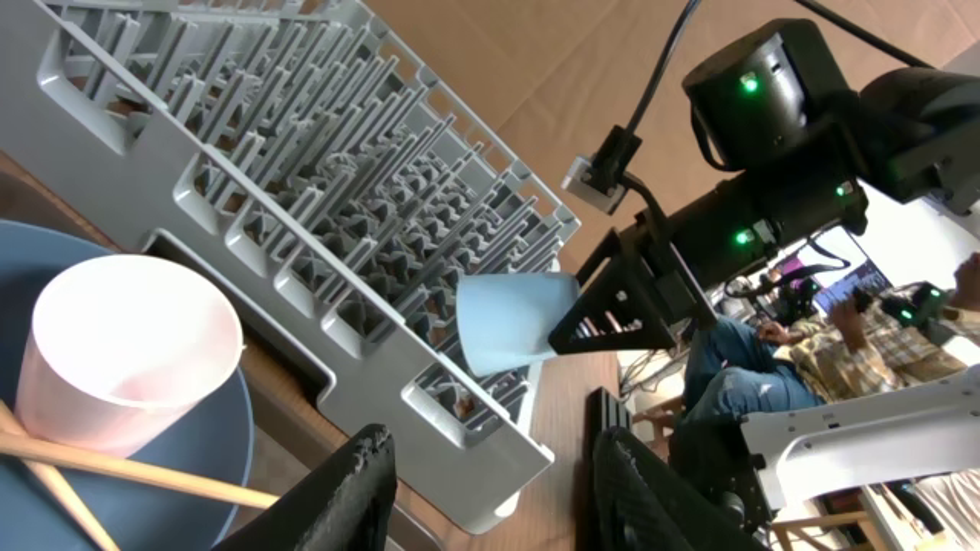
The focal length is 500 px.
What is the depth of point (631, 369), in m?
2.73
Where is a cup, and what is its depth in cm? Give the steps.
Pixel: (133, 342)
Edges: (110, 454), (153, 258)
Size in pixels = √((153 − 110)² + (454 − 258)²) = 201 px
Real size ≈ 8.7 cm
Depth = focal length × real size / size in pixels = 500 × 8.7 / 201 = 21.6 cm
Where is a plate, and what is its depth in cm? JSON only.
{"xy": [155, 519], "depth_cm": 23.3}
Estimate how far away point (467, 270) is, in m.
0.59
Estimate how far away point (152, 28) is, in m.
0.40
